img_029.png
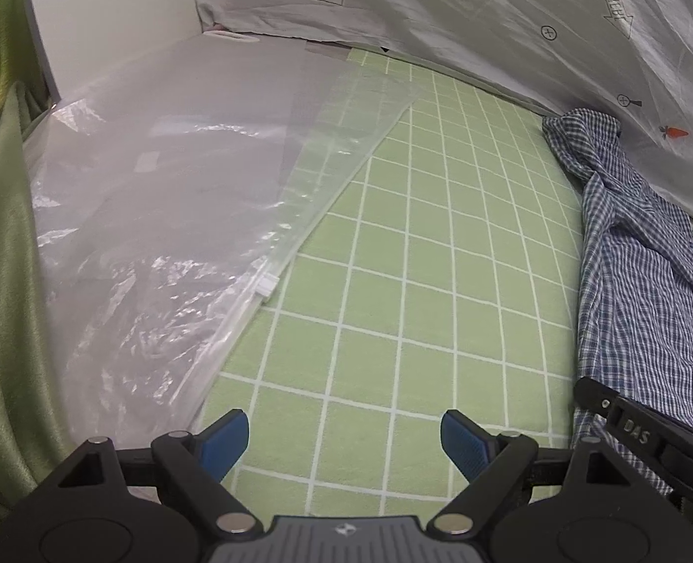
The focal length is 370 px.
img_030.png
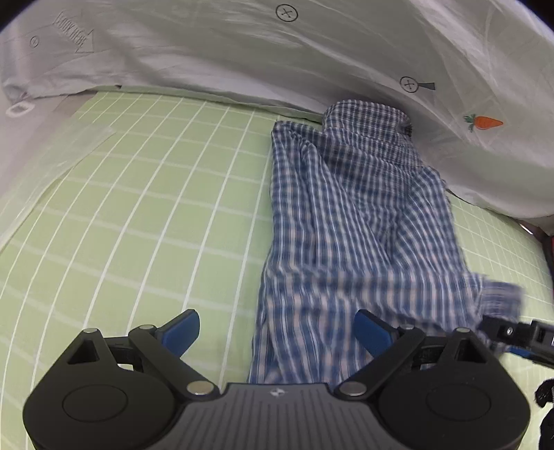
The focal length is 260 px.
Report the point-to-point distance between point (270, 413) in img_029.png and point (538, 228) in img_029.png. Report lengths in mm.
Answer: ~308 mm
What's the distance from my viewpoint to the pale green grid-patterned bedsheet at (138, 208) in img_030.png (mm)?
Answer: 256 mm, roughly.
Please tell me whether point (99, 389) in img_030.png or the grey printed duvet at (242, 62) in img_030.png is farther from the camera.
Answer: The grey printed duvet at (242, 62) in img_030.png is deeper.
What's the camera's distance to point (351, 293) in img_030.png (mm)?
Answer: Maybe 219 mm.
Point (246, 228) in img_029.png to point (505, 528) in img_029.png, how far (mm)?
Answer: Around 240 mm.
